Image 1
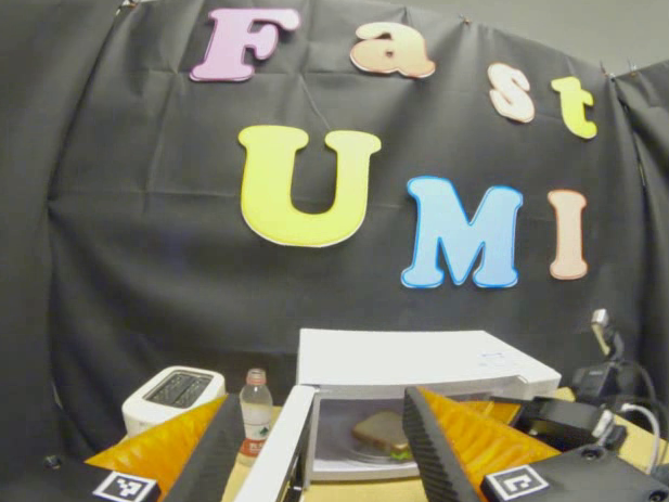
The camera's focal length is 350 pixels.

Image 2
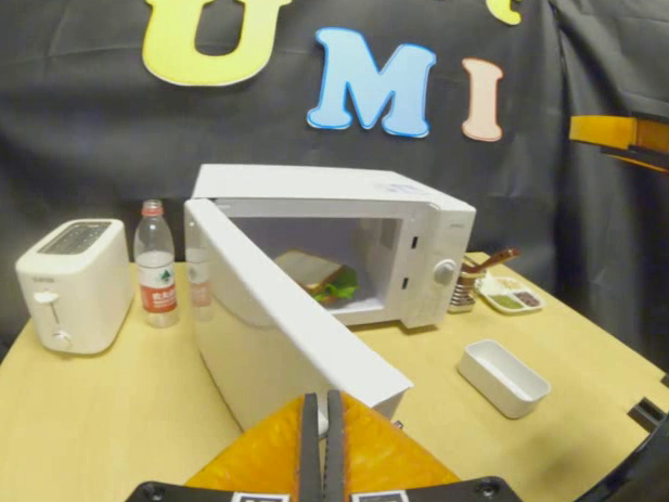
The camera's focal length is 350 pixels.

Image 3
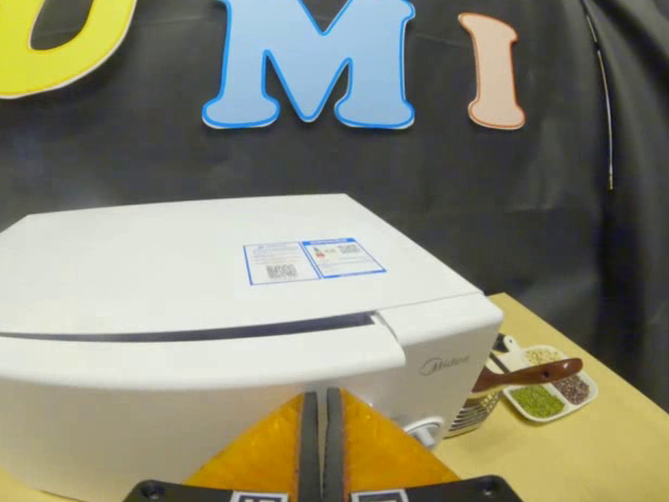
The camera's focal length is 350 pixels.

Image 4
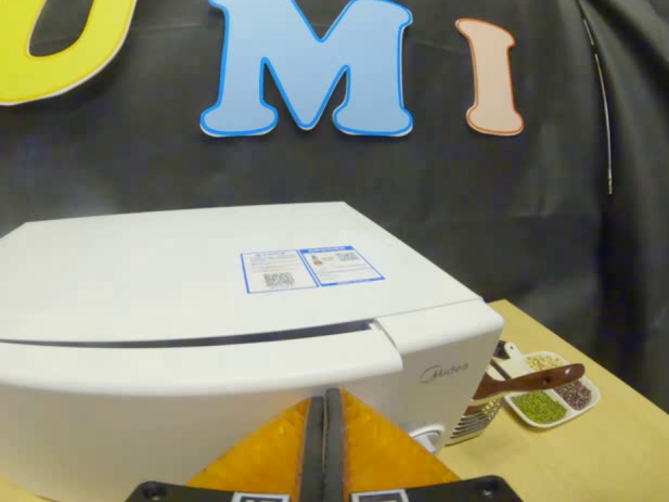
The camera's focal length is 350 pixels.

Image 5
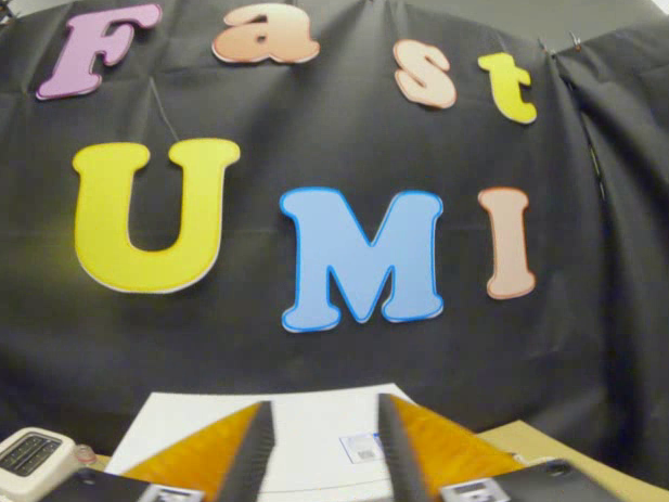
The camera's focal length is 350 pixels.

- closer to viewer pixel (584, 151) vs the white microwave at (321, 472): The white microwave at (321, 472)
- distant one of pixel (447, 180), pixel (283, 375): Pixel (447, 180)
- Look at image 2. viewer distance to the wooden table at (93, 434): 11.5 inches
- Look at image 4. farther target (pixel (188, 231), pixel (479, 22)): Pixel (479, 22)
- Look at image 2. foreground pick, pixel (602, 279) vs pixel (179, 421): Pixel (179, 421)
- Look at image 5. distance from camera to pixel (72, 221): 21.4 inches
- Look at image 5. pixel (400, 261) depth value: 29.1 inches
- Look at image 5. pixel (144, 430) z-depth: 14.5 inches
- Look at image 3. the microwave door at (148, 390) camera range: 4.9 inches
